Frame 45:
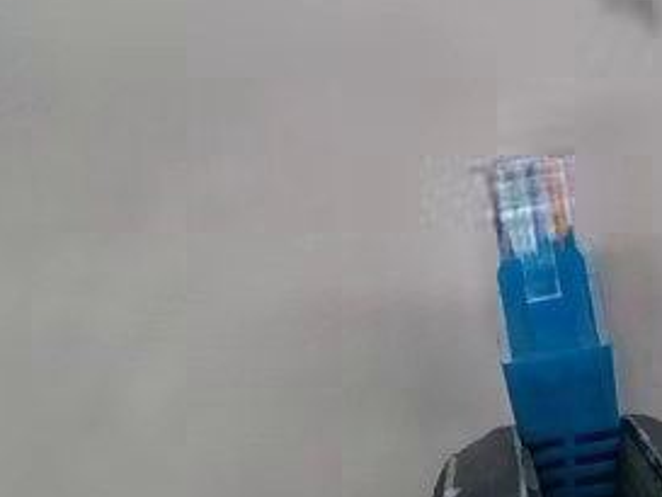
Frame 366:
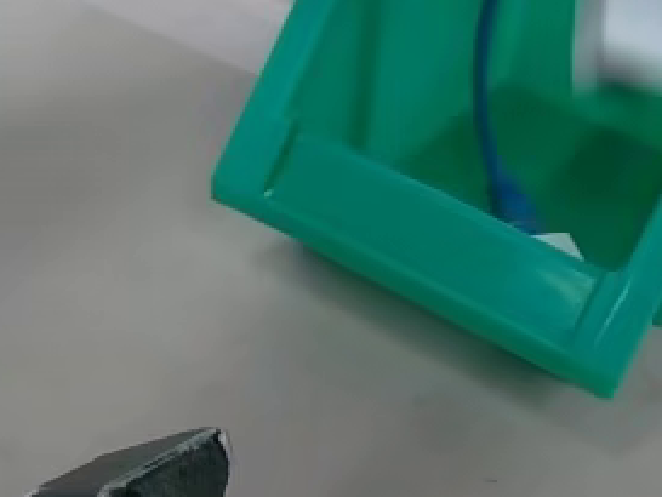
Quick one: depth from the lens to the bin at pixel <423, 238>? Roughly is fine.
Somewhere near 9 inches.
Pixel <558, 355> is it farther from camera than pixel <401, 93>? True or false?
False.
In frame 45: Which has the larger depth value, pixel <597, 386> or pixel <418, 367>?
Pixel <418, 367> is further away.
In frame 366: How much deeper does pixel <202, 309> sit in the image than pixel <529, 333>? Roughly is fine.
Just about 2 inches.
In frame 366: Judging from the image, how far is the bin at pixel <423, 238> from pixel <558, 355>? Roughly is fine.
It's about 2 inches.
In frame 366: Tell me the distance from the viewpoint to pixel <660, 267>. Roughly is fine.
About 9 inches.
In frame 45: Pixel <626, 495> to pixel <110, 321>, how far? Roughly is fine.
About 3 inches.
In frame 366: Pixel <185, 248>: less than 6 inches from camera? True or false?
False.
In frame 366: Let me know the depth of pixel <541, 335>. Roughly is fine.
Depth: 9 inches.
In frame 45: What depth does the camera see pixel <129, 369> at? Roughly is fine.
Somewhere near 5 inches.
